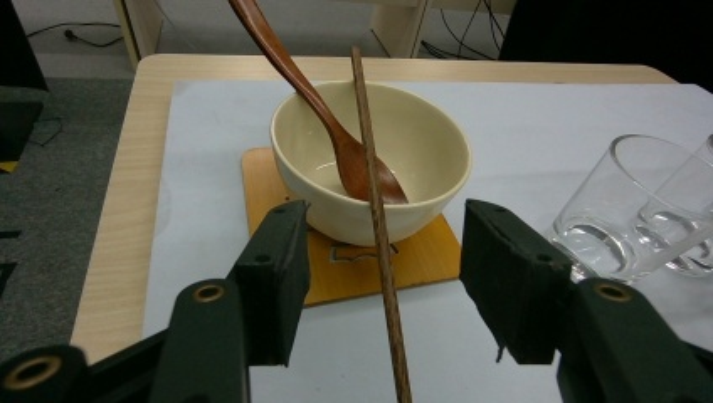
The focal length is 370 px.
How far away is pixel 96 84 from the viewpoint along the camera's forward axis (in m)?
1.399

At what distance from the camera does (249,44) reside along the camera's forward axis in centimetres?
184.3

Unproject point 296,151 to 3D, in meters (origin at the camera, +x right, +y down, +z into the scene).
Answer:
(-0.040, -0.034, 0.249)

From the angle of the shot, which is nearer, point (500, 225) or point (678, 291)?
point (500, 225)

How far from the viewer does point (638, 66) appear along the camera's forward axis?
2.048 feet

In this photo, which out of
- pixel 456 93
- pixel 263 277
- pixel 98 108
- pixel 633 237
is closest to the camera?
pixel 263 277

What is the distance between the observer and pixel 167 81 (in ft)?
1.242

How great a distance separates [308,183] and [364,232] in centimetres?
4.2

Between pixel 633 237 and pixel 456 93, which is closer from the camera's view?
pixel 633 237

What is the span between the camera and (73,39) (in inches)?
62.90

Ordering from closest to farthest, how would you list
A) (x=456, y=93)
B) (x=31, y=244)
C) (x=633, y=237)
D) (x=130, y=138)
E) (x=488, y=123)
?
(x=633, y=237), (x=130, y=138), (x=488, y=123), (x=456, y=93), (x=31, y=244)

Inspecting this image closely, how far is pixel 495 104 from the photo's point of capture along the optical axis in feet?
1.344

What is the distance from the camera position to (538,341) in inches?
2.95

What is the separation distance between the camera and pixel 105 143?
119.2cm

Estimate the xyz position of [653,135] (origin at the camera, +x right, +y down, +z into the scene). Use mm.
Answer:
(346, -78, 420)

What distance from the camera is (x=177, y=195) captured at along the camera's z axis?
0.252 meters

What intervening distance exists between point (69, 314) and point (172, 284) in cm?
82.5

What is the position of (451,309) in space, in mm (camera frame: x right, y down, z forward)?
(59, 66, 224)

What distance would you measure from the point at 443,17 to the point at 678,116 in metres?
2.068

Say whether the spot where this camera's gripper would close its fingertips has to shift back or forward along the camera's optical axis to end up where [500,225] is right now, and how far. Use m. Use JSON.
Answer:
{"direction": "back", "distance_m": 0.027}

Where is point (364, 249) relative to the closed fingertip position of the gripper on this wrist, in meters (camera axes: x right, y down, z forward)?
(-0.004, 0.024, 0.127)

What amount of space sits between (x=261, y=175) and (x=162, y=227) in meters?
0.076

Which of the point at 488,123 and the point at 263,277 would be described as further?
the point at 488,123

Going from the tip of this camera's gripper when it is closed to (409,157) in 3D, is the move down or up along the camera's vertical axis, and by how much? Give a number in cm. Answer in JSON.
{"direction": "up", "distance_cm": 4.1}

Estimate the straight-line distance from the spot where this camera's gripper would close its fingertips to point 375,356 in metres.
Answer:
0.114

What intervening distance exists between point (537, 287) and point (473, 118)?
1.113ft

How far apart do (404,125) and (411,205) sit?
0.337 ft
